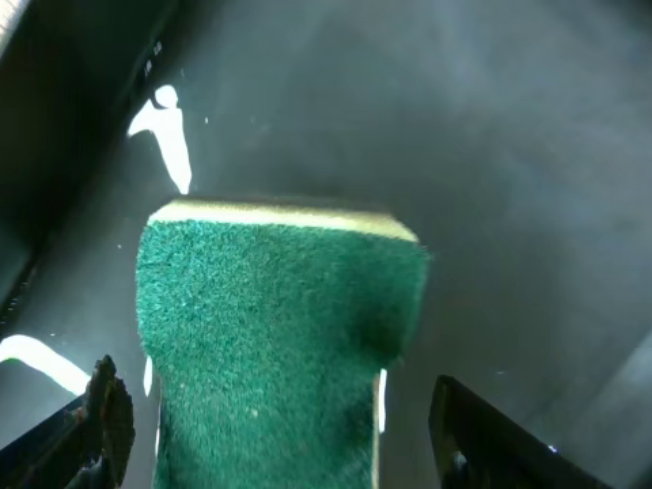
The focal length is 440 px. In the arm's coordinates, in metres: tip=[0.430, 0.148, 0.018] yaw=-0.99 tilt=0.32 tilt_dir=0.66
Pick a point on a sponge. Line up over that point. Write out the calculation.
Sponge: pixel (281, 285)
Going straight down, the gripper lands at: (277, 401)
Gap right in the picture ≈ 0.001 m
Gap up in the picture ≈ 0.027 m
Picture right, in the arm's axes = (cos(yaw), sin(yaw)) = (cos(-0.99), sin(-0.99)) = (0.549, -0.836)
Picture up, in the arm's axes = (-sin(yaw), cos(yaw)) = (0.836, 0.549)
Move = gap right · picture right + gap up · picture up = 0.001 · (0.549, -0.836) + 0.027 · (0.836, 0.549) = (0.023, 0.014) m
New position = tip + move = (0.430, 0.148) + (0.023, 0.014) = (0.453, 0.162) m
Length of the move = √(0.023² + 0.014²) = 0.027 m
Lined up to begin with (within 0.02 m)? 0.027 ≥ 0.02, so no
